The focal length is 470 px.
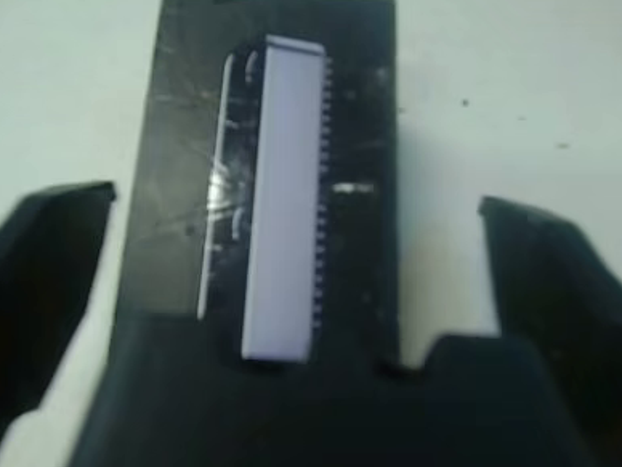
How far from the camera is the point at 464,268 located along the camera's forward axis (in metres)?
0.129

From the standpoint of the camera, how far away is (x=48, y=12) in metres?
0.165

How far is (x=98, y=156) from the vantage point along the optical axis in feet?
0.461

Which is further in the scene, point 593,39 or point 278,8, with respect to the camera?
point 593,39

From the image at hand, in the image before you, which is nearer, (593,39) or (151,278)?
(151,278)

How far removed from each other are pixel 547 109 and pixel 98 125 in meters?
0.141

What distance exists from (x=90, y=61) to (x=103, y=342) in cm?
9.5

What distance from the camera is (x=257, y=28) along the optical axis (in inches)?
4.44

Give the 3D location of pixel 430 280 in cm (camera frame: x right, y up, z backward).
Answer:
(3.2, -1.2, -12.7)

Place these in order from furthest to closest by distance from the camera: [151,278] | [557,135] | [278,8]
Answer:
[557,135] → [278,8] → [151,278]

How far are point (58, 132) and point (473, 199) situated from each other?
0.127 m

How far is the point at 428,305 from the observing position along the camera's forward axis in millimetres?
124

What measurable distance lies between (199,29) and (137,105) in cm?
4.7

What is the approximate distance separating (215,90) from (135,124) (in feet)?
0.172

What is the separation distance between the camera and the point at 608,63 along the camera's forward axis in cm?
16.2

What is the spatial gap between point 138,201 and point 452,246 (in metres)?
0.083

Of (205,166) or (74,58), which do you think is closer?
(205,166)

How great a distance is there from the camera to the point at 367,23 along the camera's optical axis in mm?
114

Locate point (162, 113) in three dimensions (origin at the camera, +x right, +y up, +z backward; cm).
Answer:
(-3.2, 2.6, -10.3)

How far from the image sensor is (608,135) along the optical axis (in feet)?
0.490

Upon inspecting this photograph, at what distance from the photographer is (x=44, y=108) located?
0.147 m

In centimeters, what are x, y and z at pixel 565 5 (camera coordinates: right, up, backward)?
(9.2, 8.2, -17.4)

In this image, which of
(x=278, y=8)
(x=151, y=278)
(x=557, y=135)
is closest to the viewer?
(x=151, y=278)
